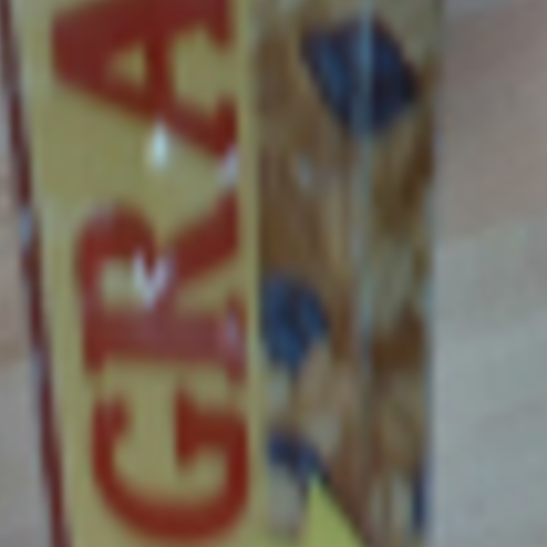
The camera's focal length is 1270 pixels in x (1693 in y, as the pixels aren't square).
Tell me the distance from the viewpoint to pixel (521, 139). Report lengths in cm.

25.3 centimeters

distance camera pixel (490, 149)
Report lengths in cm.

25.5 centimeters

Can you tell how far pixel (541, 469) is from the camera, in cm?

29.0 centimeters

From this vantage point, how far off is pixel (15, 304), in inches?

10.5 inches

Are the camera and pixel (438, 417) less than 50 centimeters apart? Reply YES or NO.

YES

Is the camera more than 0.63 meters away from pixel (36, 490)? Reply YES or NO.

NO

